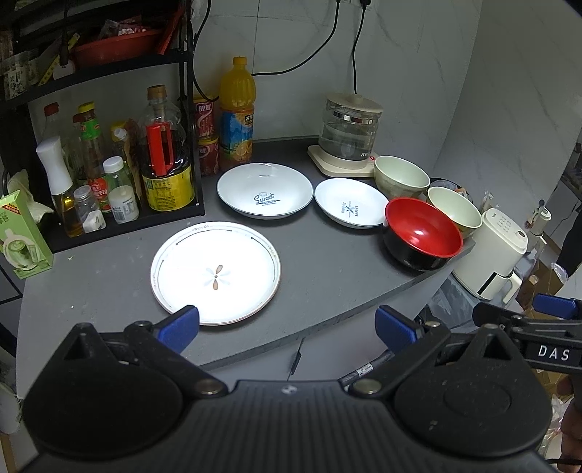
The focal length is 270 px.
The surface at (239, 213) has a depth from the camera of 21.4 in.
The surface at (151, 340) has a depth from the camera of 3.1 in.
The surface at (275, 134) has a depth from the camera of 28.3 in.
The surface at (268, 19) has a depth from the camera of 18.9 in.
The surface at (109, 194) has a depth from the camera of 17.0 in.
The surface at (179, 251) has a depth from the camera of 16.9 in.
